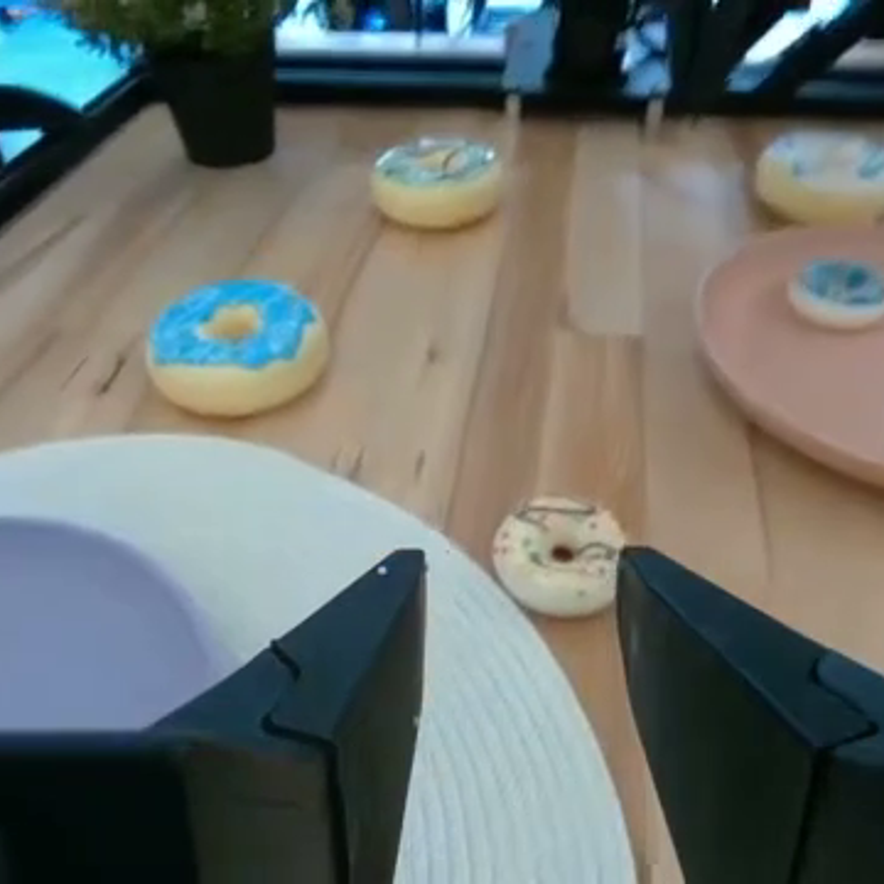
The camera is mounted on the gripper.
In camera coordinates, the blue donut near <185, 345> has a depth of 35 centimeters.
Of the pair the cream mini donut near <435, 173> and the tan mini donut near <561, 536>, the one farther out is the cream mini donut.
